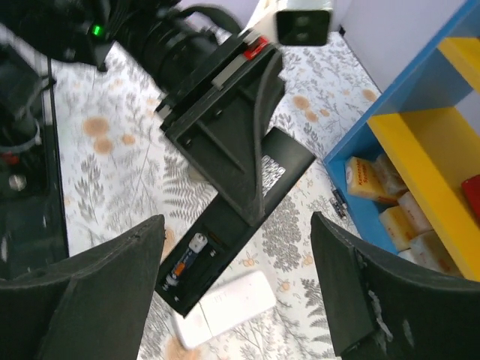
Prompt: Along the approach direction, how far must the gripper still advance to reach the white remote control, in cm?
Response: 4 cm or so.

